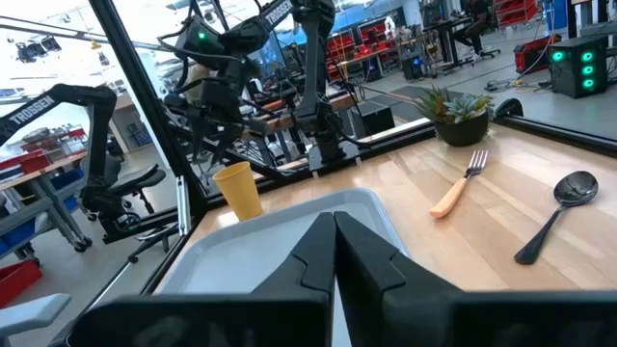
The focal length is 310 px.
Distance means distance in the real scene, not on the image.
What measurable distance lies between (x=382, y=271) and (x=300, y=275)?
1.7 cm

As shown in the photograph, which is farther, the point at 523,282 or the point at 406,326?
the point at 523,282

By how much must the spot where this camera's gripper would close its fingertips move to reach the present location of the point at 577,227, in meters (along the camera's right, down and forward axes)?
(0.291, 0.042, 0.236)

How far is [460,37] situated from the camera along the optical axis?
16.616 feet

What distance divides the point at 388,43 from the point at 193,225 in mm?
5265

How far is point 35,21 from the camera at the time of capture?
12.746 ft

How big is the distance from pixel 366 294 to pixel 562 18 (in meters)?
5.040

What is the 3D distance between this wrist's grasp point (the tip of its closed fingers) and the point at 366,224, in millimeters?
403

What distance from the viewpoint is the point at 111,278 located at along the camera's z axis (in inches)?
104.59

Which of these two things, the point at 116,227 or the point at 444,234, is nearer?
the point at 444,234

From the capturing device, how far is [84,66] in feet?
14.952

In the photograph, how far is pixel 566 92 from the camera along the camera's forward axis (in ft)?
10.115

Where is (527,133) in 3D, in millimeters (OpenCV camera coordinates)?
(423, -77, 597)

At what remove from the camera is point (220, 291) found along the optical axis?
0.459m

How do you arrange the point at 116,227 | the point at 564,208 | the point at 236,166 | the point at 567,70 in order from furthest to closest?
the point at 567,70
the point at 116,227
the point at 236,166
the point at 564,208

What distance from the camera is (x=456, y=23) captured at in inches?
197.21

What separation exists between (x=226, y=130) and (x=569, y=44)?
12.142ft

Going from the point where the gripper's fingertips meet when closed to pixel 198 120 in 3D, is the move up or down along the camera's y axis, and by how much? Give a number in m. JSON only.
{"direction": "up", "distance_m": 0.113}

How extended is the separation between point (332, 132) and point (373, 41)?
5.036 m

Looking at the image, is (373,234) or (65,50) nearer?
(373,234)

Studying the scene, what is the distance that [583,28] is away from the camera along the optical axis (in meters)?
3.255

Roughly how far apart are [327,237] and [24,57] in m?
5.801

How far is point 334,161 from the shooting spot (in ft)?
2.538

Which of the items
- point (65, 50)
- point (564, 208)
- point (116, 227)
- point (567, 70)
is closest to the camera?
point (564, 208)

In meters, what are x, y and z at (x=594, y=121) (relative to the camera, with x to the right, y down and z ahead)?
(2.243, -0.403, 2.428)

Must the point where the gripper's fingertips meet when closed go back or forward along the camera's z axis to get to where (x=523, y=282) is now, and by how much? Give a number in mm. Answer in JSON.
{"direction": "forward", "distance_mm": 199}

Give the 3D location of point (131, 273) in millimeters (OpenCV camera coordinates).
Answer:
(-1506, 853, 2658)
